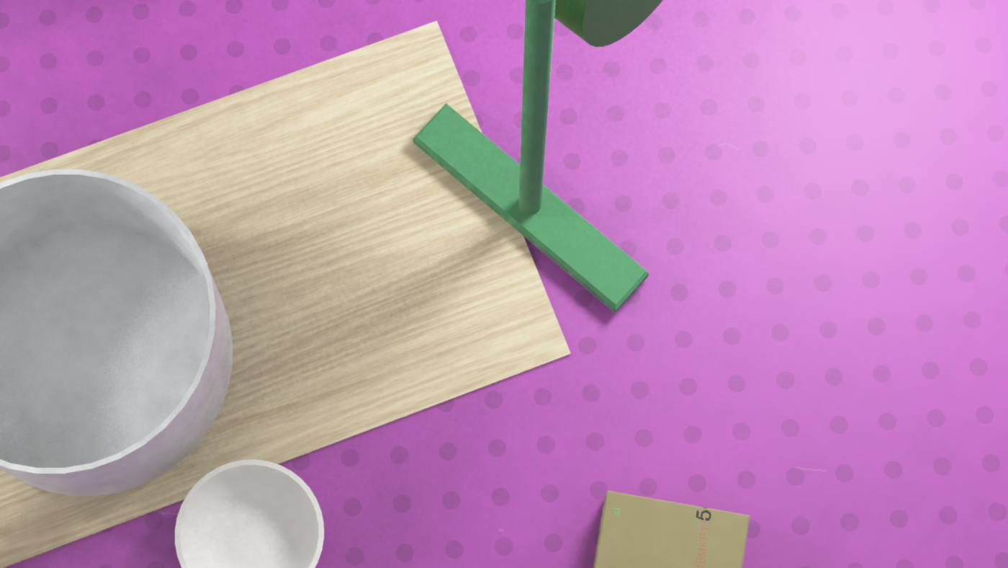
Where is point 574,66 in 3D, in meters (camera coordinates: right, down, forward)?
(0.043, -0.132, 1.258)

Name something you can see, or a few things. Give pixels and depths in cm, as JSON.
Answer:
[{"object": "bowl", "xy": [250, 520], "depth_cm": 118.1}]

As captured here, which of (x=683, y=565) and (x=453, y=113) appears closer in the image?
(x=683, y=565)

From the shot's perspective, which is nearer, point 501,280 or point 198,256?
point 198,256

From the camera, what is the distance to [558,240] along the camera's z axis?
1215 mm

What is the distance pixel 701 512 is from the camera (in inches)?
45.67

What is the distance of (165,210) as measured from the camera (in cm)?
113.3

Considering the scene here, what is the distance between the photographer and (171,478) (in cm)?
119.1

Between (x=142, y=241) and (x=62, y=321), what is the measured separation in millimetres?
66

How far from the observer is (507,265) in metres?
1.224

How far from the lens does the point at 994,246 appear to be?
4.034 ft

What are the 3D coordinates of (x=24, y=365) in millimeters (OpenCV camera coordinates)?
(-280, 48, 1204)

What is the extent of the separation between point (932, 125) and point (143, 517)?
0.525 metres

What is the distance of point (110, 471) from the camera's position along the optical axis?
112.2cm

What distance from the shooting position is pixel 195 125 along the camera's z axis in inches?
49.03

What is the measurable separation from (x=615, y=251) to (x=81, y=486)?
335 mm

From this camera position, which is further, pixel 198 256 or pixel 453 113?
pixel 453 113

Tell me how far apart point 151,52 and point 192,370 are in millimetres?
202
